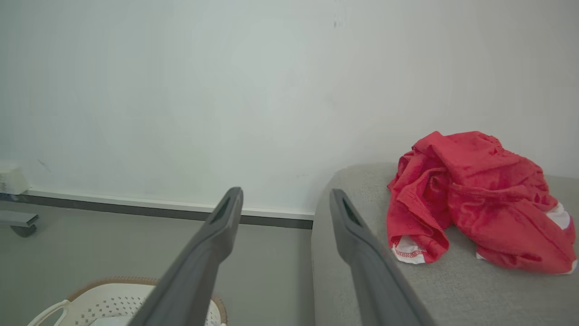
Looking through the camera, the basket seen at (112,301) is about 42.0 cm away.
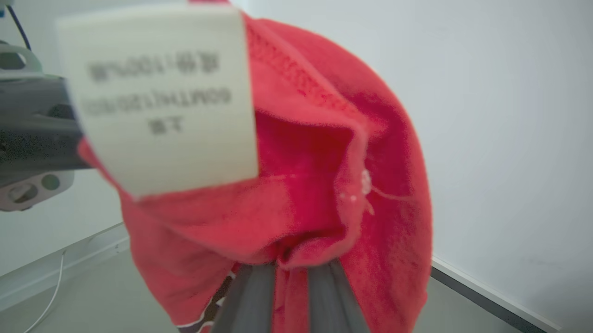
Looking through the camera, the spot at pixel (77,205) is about 53.0 cm away.
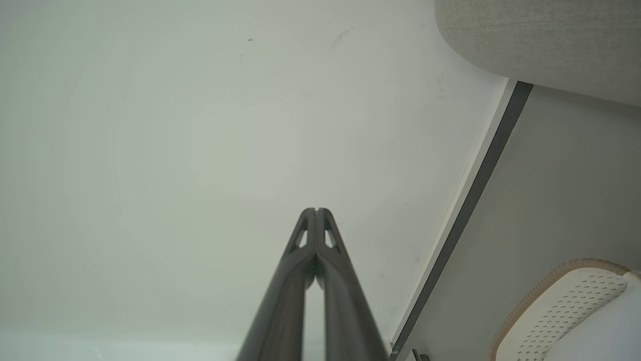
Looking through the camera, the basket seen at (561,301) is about 32.1 cm away.
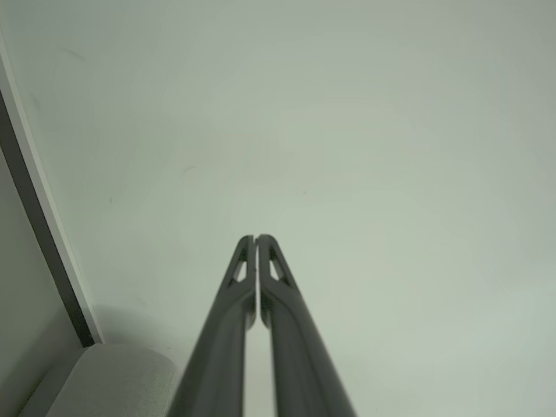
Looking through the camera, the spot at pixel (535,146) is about 59.3 cm away.
